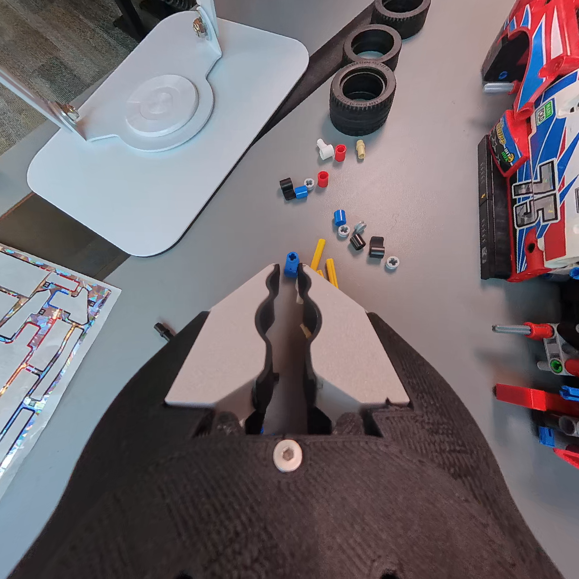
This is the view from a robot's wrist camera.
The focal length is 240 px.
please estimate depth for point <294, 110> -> Roughly 19.2cm
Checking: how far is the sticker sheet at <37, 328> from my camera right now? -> Roughly 16.4cm
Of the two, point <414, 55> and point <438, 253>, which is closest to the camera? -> Point <438, 253>
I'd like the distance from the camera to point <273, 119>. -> Roughly 19.4cm
